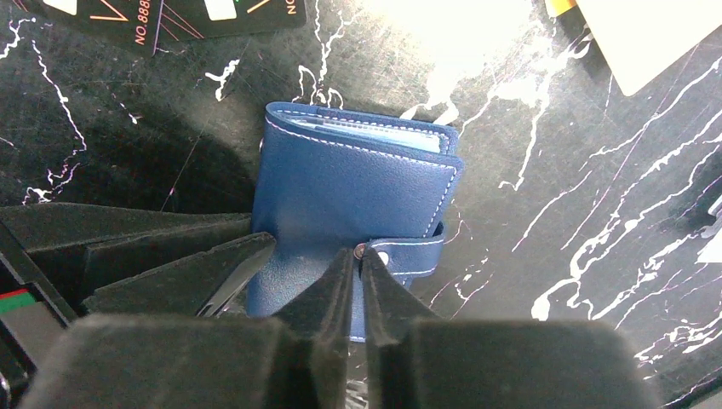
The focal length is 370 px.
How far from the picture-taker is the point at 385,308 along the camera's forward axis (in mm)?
86

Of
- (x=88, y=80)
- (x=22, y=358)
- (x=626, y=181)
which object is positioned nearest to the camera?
(x=22, y=358)

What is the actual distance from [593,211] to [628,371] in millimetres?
188

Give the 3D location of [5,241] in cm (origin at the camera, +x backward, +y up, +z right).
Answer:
(-8.9, -0.8, -8.7)

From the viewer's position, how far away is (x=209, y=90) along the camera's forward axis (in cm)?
13.0

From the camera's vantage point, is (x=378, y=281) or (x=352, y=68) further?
(x=352, y=68)

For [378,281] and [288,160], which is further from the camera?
[288,160]

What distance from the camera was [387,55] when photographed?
13.3 cm

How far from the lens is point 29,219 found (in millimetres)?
98

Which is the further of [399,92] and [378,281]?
[399,92]

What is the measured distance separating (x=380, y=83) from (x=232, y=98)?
54mm

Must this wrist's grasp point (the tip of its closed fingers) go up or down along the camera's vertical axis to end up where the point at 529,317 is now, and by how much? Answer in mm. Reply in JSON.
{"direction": "down", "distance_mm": 50}

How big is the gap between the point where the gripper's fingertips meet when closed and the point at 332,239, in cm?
1.3

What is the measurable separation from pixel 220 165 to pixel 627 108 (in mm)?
175

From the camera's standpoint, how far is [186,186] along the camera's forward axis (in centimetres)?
14.8

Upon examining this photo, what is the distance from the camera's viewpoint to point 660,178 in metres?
0.185

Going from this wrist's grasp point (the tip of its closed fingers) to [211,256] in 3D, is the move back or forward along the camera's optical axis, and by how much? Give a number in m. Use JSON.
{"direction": "back", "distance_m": 0.026}

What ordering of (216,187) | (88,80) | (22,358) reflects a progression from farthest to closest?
(216,187) → (88,80) → (22,358)

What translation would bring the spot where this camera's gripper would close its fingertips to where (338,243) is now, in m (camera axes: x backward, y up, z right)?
(-0.005, 0.004, -0.008)

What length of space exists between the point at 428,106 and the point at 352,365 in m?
0.166

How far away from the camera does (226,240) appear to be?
0.485 ft

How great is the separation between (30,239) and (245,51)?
83 mm

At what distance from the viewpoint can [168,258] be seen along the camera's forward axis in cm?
12.6

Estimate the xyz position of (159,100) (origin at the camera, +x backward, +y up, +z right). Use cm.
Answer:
(-12.9, 3.8, -7.1)

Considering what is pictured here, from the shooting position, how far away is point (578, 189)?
18.1 centimetres

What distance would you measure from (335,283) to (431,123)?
0.075m

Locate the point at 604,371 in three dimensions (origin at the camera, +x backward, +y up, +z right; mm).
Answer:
(-31, -14, 20)
